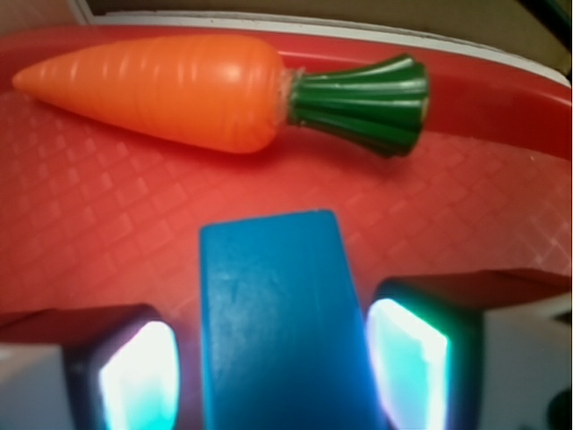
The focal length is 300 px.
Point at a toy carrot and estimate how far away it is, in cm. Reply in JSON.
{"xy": [218, 91], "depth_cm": 6.9}
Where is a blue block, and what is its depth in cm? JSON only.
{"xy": [287, 363], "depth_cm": 5.3}
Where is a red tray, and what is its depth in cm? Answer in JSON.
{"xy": [106, 206], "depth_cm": 8.2}
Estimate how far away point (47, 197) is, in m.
0.083
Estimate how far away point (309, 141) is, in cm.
8.9
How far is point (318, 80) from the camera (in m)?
0.069
